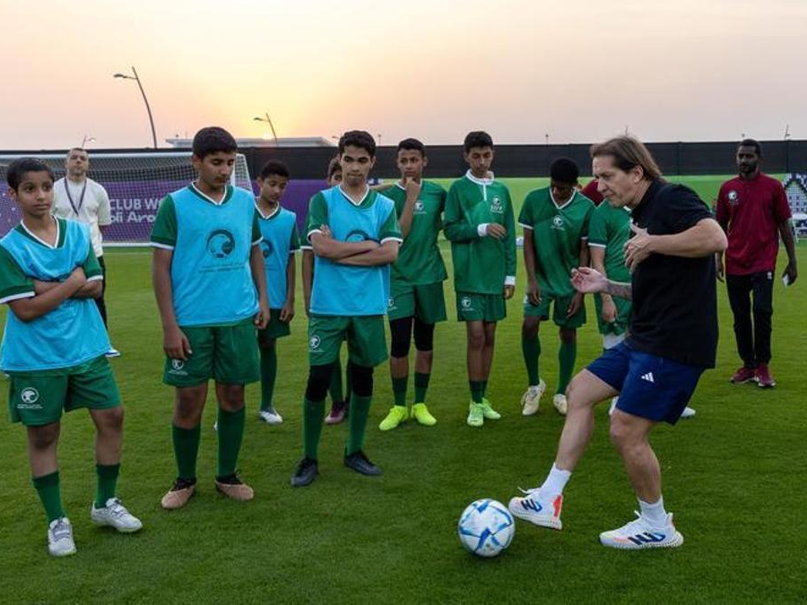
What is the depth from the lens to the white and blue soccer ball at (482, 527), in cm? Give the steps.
Edge pixels: (486, 498), (486, 557)
True span parallel to the image plane ~ 27.4 cm
Apparent span = 557 - 498 = 59 px
Focal length ~ 820 px
Depth = focal length * true span / apparent span = 820 * 27.4 / 59 = 380.8 cm
